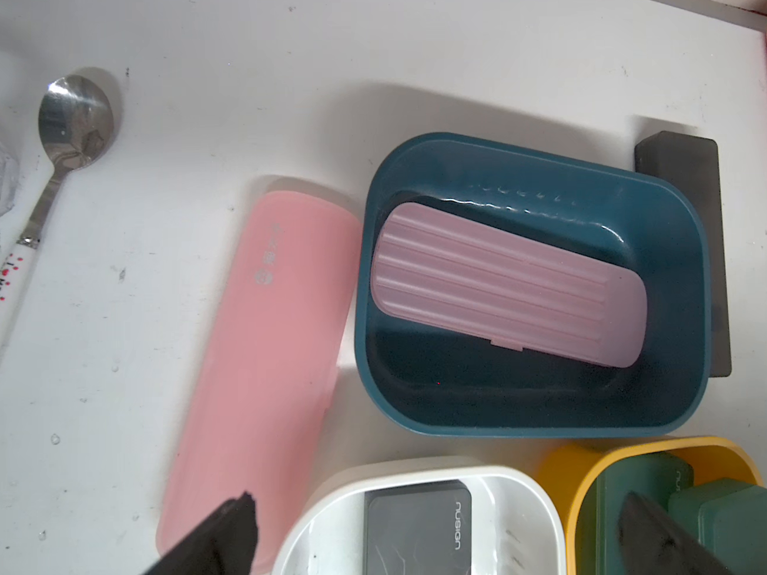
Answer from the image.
1. What's the lateral misalignment of the smooth pink case seen at 266,380 relative to the jaws?
left: 106 millimetres
2. What's the lateral misalignment of the blue tub seen at 451,384 relative to the jaws?
right: 9 millimetres
3. What's the lateral misalignment of the ribbed pink case seen at 458,275 relative to the jaws?
right: 14 millimetres
4. How far must you still advance to be level with the ribbed pink case seen at 458,275?
184 millimetres
5. Teleop check — nudging the hand 400 millimetres forward, would it still be short of the blue tub seen at 451,384?
no
